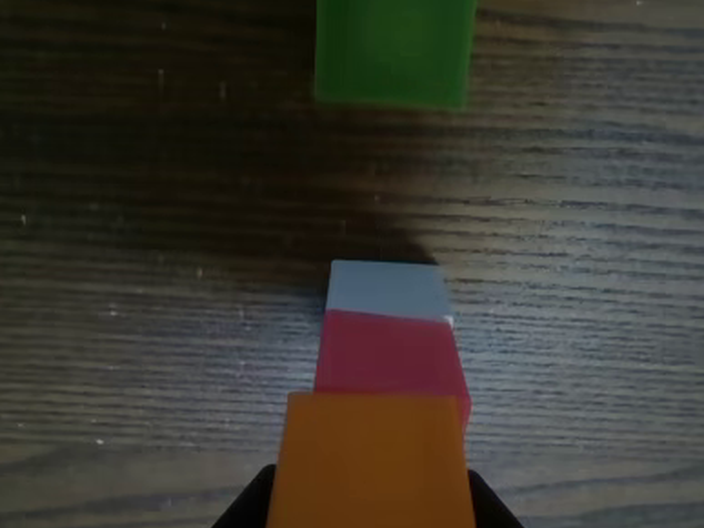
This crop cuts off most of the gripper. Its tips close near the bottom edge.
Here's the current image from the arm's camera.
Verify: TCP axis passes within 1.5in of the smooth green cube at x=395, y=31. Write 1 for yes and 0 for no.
0
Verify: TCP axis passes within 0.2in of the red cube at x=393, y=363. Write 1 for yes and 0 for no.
0
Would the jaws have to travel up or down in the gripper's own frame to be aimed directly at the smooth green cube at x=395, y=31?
up
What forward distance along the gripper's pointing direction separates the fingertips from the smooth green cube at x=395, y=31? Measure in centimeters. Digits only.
3.2
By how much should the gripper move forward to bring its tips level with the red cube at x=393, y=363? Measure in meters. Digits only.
0.019
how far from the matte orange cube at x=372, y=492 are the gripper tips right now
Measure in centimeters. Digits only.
2.1
